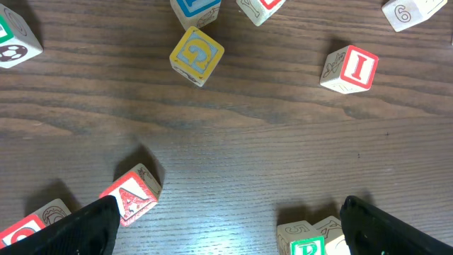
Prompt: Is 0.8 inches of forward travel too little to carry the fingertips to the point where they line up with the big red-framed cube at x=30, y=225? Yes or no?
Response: Yes

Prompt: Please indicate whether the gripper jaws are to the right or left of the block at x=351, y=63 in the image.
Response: left

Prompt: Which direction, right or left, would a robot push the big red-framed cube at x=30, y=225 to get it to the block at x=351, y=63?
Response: right

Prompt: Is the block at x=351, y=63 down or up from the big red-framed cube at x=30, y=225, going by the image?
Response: up

